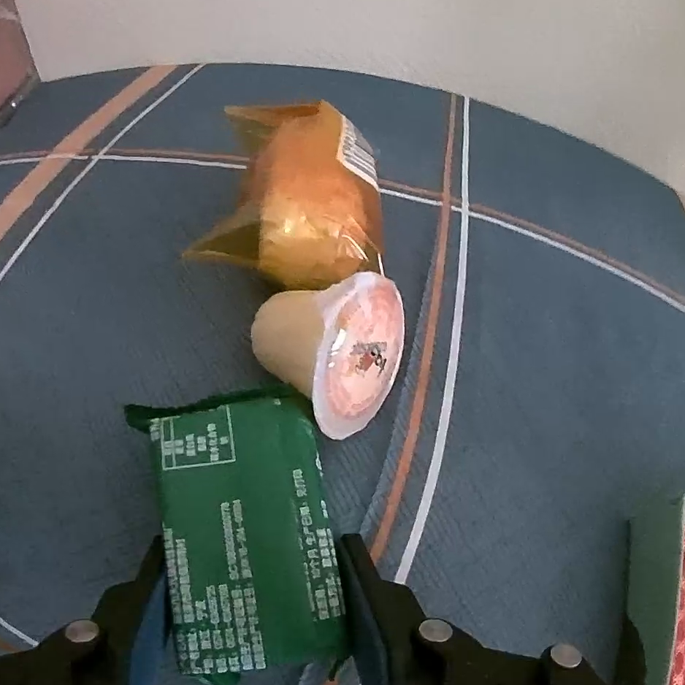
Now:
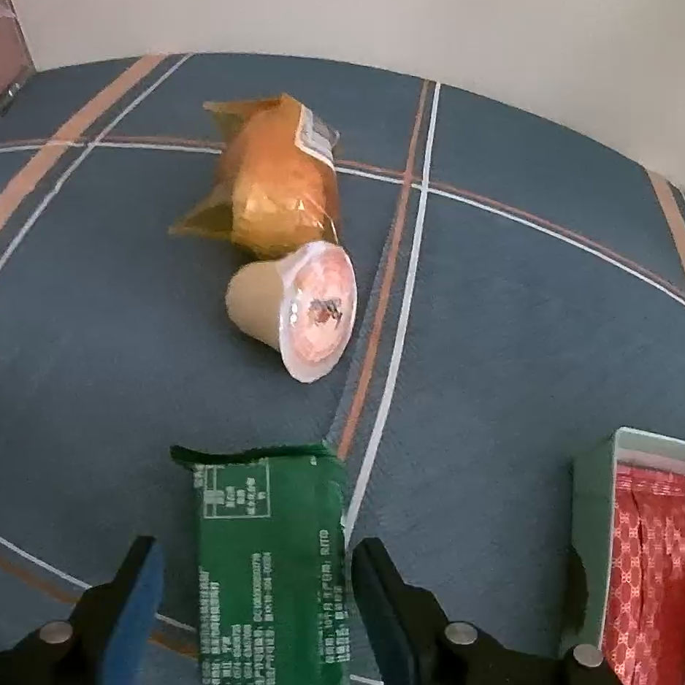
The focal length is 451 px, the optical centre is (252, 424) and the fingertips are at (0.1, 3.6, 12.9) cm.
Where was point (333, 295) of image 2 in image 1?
[378, 337]
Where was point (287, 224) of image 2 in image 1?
[326, 252]
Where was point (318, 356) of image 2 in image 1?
[355, 408]
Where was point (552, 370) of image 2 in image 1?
[603, 415]
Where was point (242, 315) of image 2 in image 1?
[266, 352]
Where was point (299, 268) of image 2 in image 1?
[342, 304]
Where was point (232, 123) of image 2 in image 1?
[259, 133]
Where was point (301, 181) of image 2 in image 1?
[344, 202]
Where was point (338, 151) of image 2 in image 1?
[378, 169]
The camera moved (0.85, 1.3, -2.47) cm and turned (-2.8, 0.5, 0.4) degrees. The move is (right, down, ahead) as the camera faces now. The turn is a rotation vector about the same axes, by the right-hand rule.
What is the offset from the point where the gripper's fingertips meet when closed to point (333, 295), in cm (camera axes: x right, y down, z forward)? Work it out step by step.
Match in image 1: (378, 337)
Lens distortion: small
Corrected for the turn = (378, 337) rotated by (2.8, -0.5, -0.4) degrees = (374, 313)
Shift in x = 374 - 333 = 41 px
Pixels from centre = 374 - 252 = 122 px
Depth = (focal length * move right - pixels from centre * move ahead) / shift = (451 * 0.85 - 122 * (-2.47)) / 41 = (383.35 - (-301.34)) / 41 = 684.69 / 41 = 16.7 cm
Right of the camera: about 3.1 cm
Down from the camera: about -5.0 cm
Offset = (right, down, depth) - fingertips = (3.1, -5.0, 16.7) - (0.1, 3.6, 12.9) = (3.0, -8.6, 3.8) cm
Between the fingers? no
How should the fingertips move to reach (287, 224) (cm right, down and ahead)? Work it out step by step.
Match in image 1: (326, 252)
Lens distortion: significant, but it mostly cancels in the depth
Corrected for the turn = (326, 252) rotated by (2.8, -0.5, -0.4) degrees = (322, 226)
Shift in x = 322 - 287 = 35 px
Pixels from centre = 322 - 252 = 70 px
Depth = (focal length * move right - pixels from centre * move ahead) / shift = (451 * 0.85 - 70 * (-2.47)) / 35 = (383.35 - (-172.9)) / 35 = 556.25 / 35 = 15.9 cm
Right of the camera: about 1.3 cm
Down from the camera: about -7.6 cm
Offset = (right, down, depth) - fingertips = (1.3, -7.6, 15.9) - (0.1, 3.6, 12.9) = (1.2, -11.2, 3.0) cm
Between the fingers? no
